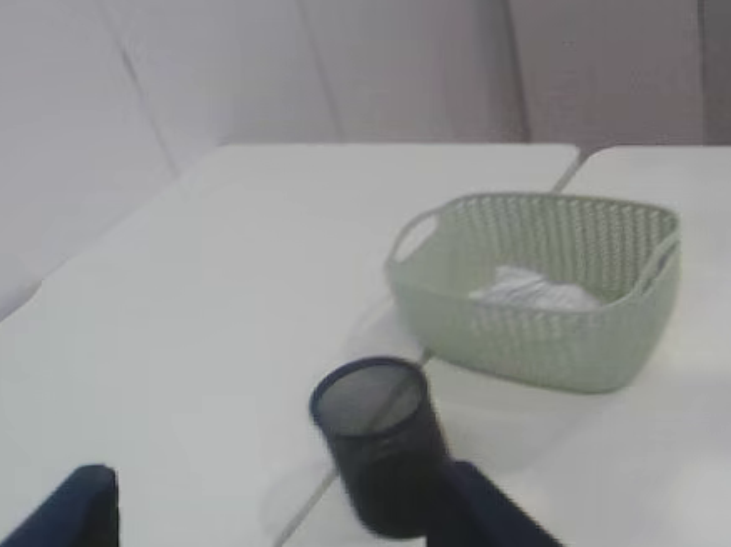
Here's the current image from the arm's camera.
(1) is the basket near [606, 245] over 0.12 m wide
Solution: Yes
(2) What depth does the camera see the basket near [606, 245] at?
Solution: Estimated at 689 mm.
